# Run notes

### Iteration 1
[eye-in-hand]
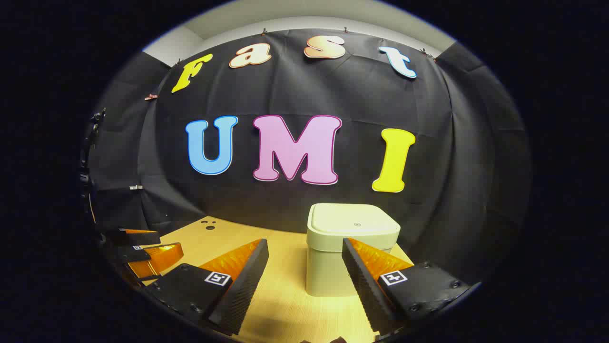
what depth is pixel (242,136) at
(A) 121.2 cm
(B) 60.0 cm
B
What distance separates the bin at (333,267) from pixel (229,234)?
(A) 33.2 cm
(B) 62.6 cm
B
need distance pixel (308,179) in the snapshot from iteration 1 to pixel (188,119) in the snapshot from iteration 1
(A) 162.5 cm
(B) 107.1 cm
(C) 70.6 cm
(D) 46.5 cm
C
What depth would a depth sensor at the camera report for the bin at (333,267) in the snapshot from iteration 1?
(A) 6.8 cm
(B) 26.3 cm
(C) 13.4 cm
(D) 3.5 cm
B

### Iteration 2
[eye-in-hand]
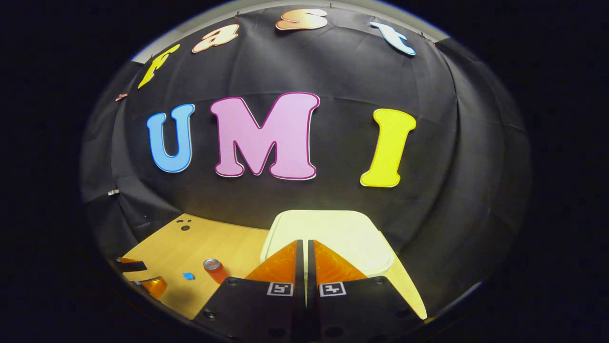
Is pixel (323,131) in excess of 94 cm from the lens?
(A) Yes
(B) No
B
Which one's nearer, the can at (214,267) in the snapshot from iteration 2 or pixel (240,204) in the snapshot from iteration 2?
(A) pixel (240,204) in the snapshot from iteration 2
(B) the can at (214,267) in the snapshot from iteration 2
B
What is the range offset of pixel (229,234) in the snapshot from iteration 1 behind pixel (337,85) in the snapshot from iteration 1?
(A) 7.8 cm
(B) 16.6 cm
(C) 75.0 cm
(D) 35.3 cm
B
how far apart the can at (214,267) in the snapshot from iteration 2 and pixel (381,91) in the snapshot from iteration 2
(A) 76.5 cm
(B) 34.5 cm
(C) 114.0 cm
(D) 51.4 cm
A
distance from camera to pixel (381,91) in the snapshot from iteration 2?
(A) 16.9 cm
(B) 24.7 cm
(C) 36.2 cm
C
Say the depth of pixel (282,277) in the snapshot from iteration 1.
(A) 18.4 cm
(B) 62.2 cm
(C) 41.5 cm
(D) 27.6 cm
C
